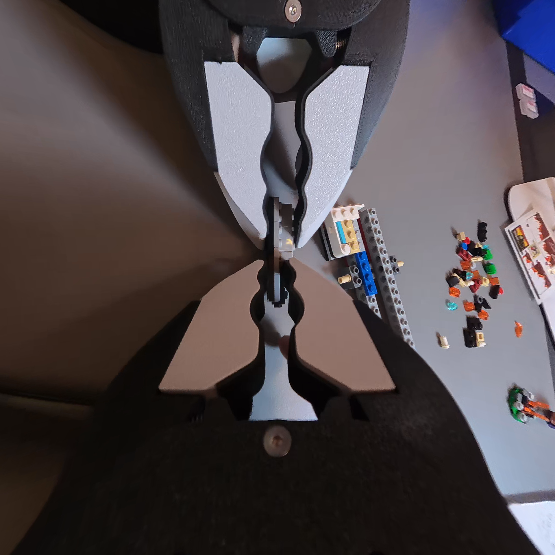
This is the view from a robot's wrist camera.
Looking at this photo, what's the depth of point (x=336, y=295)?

9.9 centimetres.

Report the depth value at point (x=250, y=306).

9.2 centimetres.

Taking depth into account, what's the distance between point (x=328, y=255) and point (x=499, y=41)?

47.2 centimetres.

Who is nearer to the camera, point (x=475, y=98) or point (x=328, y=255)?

Point (x=328, y=255).

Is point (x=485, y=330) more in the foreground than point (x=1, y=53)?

Nope.

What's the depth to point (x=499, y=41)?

34.3 centimetres.

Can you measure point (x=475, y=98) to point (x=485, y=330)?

28.9 centimetres.

